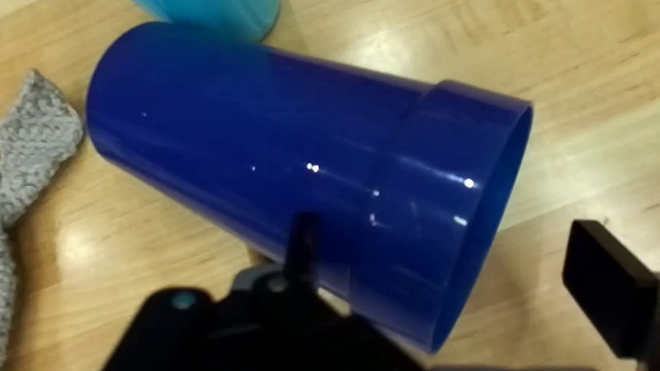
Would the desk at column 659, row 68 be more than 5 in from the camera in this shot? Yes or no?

yes

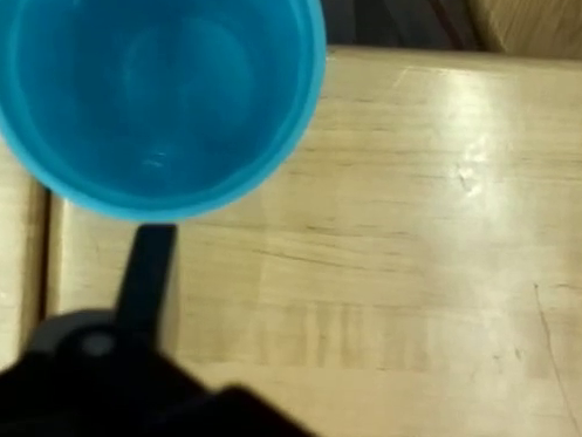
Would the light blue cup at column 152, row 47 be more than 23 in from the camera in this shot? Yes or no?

no

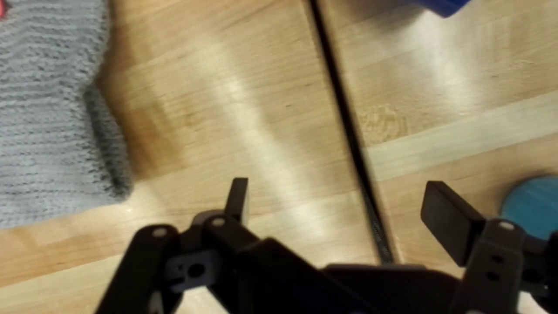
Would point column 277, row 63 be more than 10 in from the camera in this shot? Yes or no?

no

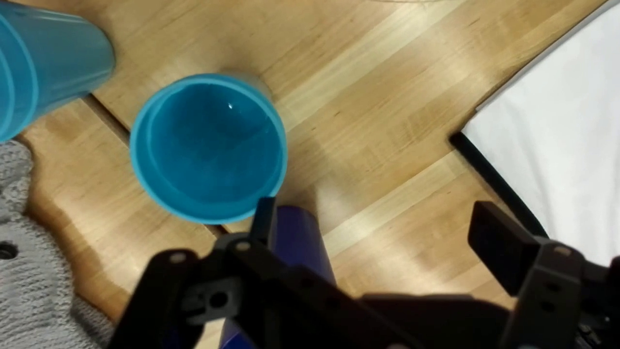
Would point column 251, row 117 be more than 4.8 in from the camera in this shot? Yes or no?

yes

